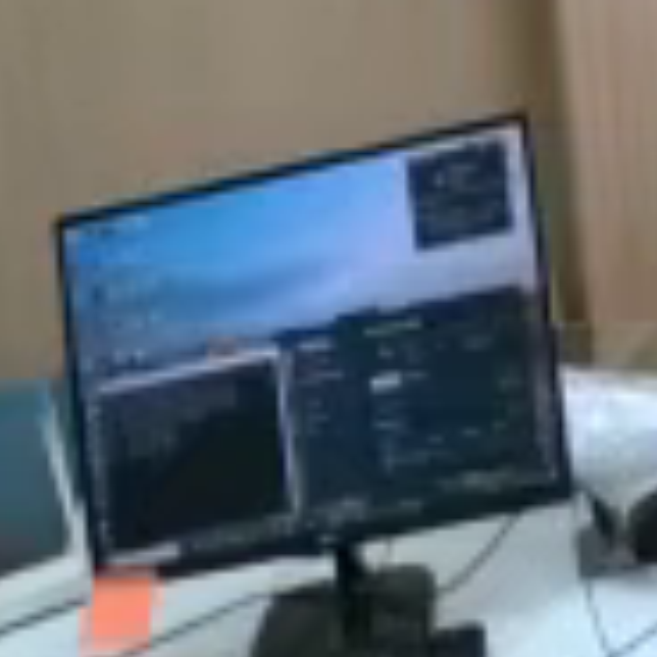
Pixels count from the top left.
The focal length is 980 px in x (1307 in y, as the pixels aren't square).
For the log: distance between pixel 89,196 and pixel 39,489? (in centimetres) about 68 centimeters
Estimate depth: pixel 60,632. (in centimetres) about 130 centimeters
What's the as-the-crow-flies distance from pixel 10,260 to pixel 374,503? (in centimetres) about 209 centimeters
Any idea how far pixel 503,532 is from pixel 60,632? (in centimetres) about 58 centimeters
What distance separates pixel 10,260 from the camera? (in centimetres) about 291 centimeters
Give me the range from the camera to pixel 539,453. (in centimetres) about 104 centimeters
